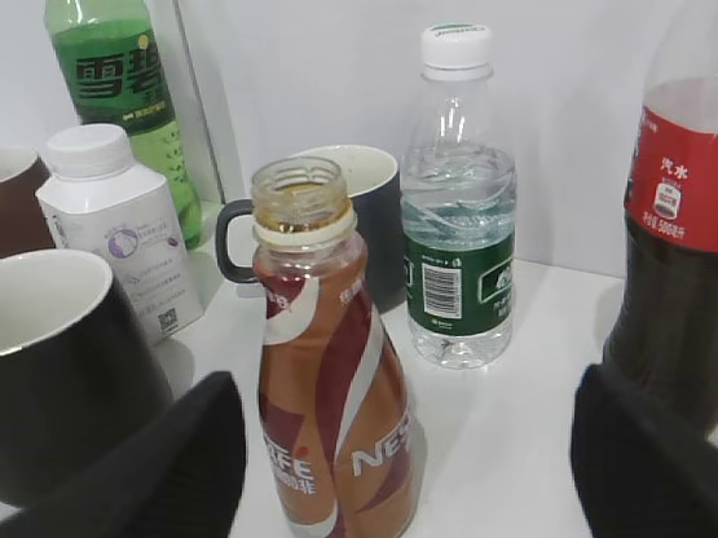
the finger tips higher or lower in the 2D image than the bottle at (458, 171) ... Lower
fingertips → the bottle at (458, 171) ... 19.0 cm
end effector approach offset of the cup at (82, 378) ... 12.5 cm
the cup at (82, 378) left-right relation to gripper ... Left
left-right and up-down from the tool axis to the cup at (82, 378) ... 13.1 cm left; 6.8 cm down
